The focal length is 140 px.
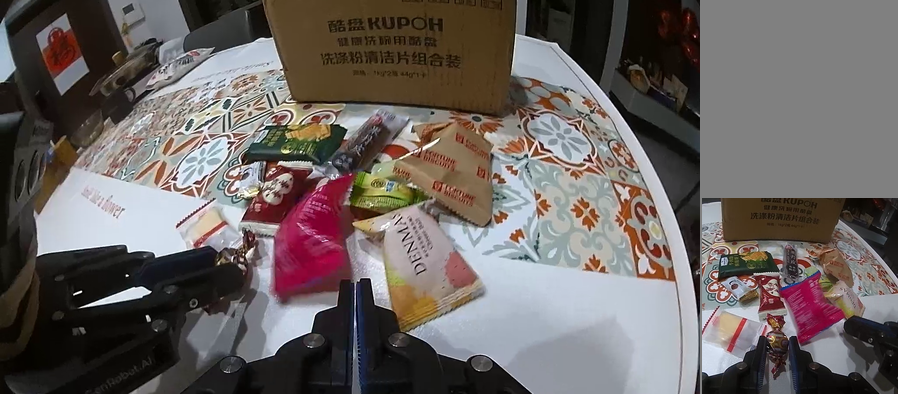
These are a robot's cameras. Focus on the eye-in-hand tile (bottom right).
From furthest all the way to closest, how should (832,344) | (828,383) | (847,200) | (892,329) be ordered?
(847,200)
(832,344)
(892,329)
(828,383)

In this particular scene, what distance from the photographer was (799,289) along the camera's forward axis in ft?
0.517

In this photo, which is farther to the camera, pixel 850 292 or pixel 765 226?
pixel 765 226

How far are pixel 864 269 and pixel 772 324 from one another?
0.836ft

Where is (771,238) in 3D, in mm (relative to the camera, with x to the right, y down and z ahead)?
(-54, -117, 255)

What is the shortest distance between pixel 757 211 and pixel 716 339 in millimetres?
209

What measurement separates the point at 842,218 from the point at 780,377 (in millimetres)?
2452

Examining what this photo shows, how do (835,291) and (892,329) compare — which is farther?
(835,291)

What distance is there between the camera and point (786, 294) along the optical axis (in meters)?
0.165

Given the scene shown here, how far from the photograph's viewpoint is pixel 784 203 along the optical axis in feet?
0.649

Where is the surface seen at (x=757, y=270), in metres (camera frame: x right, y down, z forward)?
(-0.058, -0.037, 0.184)

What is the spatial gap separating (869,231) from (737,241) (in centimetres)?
269.6

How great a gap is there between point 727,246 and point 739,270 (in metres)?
0.088

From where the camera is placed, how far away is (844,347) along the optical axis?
6.07 inches

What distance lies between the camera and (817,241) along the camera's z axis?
294mm

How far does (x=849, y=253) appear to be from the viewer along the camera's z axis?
1.035ft

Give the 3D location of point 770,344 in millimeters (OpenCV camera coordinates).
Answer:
(-25, 43, 113)

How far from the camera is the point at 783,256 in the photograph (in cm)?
21.5

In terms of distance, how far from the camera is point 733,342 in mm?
115

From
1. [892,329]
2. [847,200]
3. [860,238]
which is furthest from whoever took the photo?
[847,200]

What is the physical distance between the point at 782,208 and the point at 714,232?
16.7 centimetres

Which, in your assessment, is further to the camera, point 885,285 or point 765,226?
point 885,285

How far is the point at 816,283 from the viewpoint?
0.491 feet
